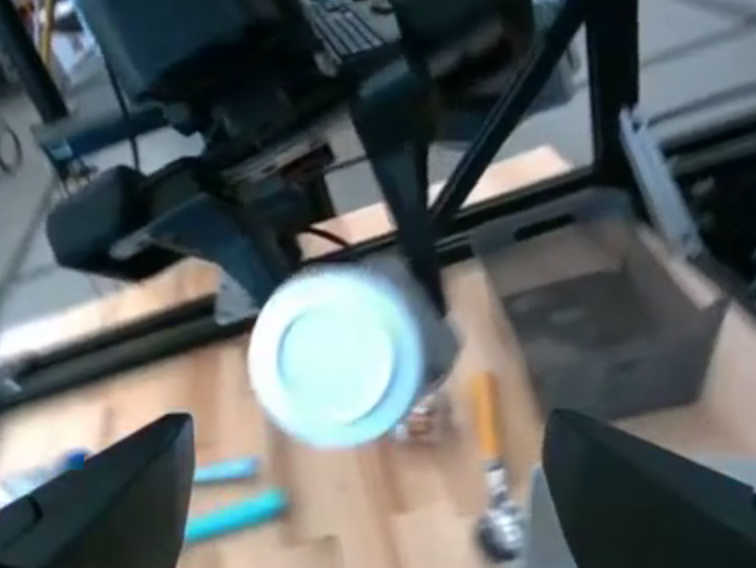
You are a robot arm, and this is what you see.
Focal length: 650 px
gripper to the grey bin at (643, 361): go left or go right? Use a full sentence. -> Relative to the gripper, the grey bin is on the right.
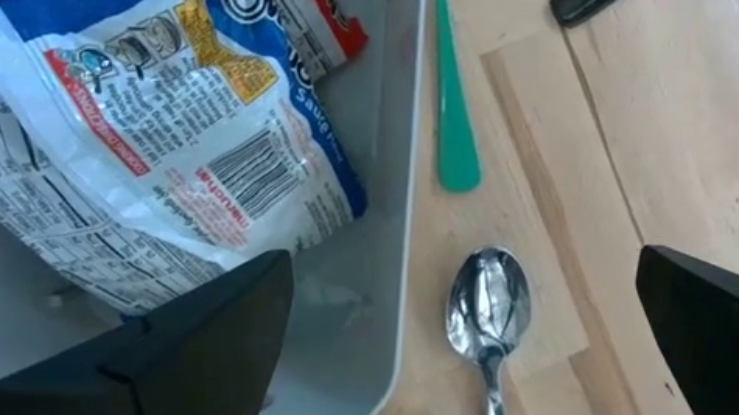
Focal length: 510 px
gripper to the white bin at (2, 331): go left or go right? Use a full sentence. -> Relative to the gripper, the white bin is on the left.
